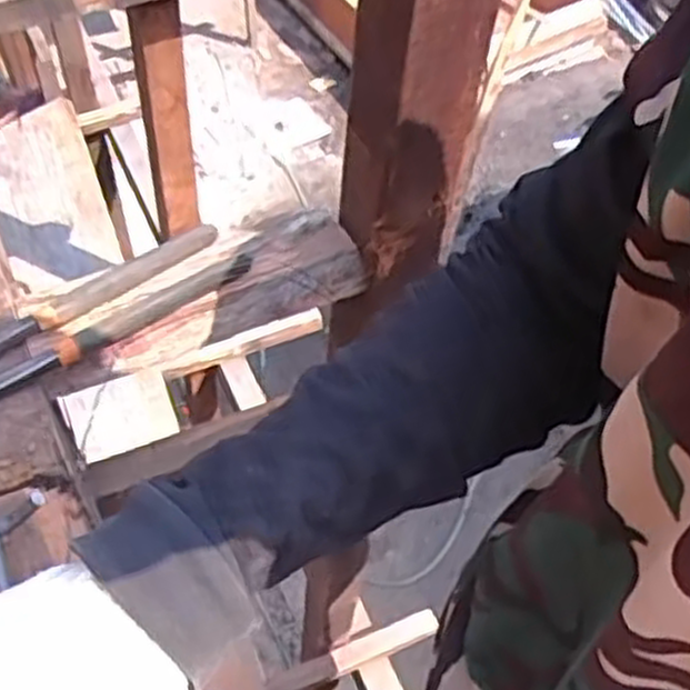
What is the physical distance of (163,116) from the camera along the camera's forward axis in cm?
117.8

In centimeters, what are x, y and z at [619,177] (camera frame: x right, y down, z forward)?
(10.1, -6.2, 33.4)

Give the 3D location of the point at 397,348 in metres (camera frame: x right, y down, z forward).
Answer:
(0.022, 0.001, 0.379)

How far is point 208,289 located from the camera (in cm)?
55.9

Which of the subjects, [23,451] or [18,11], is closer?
[23,451]

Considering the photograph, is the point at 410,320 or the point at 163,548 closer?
the point at 163,548

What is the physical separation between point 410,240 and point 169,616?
1.012ft

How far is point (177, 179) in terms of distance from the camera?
1.27m

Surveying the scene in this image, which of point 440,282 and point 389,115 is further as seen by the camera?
point 389,115

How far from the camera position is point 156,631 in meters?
0.32

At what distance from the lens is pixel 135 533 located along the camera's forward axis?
1.092 ft

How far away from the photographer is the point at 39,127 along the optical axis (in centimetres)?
184.1

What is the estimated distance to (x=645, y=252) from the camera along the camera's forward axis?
0.31 m

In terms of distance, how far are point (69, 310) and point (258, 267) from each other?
121 millimetres

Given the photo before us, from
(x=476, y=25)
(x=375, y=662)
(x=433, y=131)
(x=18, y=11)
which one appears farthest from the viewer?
(x=375, y=662)

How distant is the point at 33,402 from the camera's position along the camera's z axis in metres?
0.50

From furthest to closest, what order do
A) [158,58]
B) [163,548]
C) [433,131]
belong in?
[158,58], [433,131], [163,548]

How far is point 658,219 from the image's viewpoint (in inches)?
11.92

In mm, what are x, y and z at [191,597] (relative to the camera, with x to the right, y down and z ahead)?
(-57, 93, 322)

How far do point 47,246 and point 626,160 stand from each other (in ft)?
4.80

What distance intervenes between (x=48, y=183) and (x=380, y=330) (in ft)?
4.93

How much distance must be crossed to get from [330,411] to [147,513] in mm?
84

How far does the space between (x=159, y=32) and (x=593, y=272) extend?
84.7 cm
